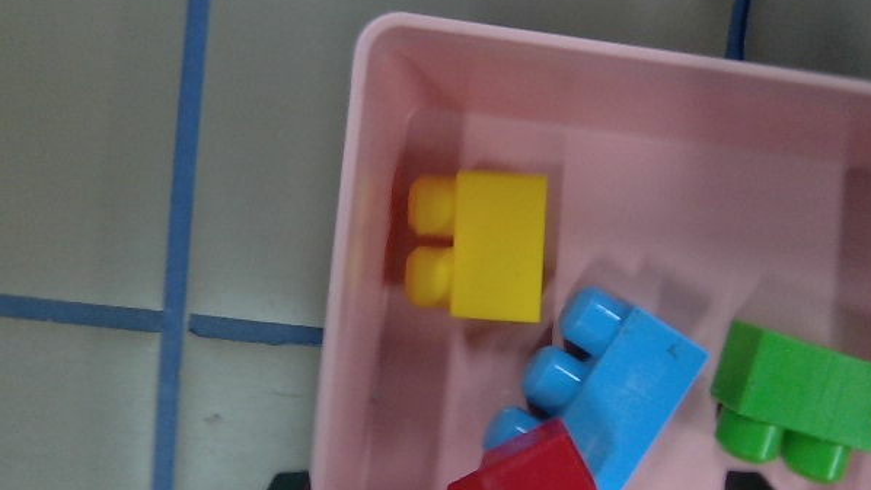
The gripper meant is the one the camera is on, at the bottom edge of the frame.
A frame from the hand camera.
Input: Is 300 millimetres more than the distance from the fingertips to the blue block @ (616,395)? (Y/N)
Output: Y
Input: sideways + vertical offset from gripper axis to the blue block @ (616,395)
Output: 49 millimetres to the right, 23 millimetres down
